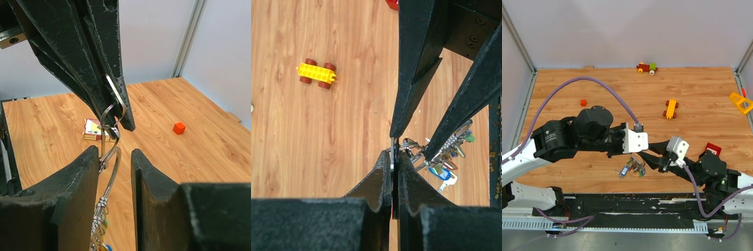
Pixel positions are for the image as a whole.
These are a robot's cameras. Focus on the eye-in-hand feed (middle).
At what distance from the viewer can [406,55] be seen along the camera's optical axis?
0.120 meters

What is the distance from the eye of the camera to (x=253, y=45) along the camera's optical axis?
730 millimetres

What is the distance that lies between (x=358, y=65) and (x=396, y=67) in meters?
0.099

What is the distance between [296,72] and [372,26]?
0.810 ft

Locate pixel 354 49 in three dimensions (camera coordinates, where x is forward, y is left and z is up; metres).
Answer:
(0.566, 0.054, 0.188)

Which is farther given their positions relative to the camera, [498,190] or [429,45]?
[498,190]

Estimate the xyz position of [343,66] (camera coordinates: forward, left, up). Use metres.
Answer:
(0.576, 0.082, 0.147)

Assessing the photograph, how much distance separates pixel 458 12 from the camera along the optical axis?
0.119 m

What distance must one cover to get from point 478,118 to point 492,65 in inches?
14.17

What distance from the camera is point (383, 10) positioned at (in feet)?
1.775

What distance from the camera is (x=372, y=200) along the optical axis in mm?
72

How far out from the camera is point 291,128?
2.064ft

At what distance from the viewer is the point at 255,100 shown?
2.304 feet

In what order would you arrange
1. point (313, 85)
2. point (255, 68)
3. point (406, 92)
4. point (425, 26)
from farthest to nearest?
point (255, 68)
point (313, 85)
point (406, 92)
point (425, 26)

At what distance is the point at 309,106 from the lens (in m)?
0.611

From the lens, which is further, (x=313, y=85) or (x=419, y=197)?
(x=313, y=85)

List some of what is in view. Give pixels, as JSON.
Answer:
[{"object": "keys", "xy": [448, 157]}]

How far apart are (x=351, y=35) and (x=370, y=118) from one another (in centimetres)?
22.0
